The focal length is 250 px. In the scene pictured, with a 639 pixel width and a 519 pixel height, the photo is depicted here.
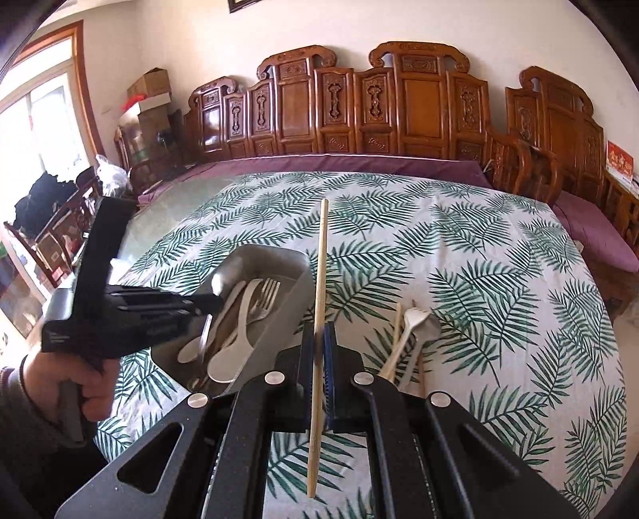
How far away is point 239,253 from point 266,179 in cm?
44.8

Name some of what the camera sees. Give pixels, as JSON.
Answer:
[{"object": "chopstick", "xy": [320, 272]}]

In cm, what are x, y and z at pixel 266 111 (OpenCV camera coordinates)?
(-31.8, -97.9, 127.5)

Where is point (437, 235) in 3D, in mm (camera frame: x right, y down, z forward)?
(205, -58, 386)

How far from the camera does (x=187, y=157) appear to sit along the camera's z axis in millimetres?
1672

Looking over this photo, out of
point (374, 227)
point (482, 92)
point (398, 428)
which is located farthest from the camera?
point (482, 92)

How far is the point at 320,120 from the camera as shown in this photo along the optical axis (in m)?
1.19

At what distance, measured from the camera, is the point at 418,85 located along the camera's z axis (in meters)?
0.89

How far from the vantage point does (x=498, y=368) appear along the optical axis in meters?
0.20

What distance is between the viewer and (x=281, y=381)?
77mm

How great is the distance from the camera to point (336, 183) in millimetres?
602

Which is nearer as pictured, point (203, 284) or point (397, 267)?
point (203, 284)

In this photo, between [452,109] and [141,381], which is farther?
[452,109]

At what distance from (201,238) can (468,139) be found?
3.983ft

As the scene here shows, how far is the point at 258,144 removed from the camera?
1404mm

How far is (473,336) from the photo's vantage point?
0.24m

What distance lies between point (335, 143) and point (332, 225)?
982mm

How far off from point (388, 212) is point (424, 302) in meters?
0.23
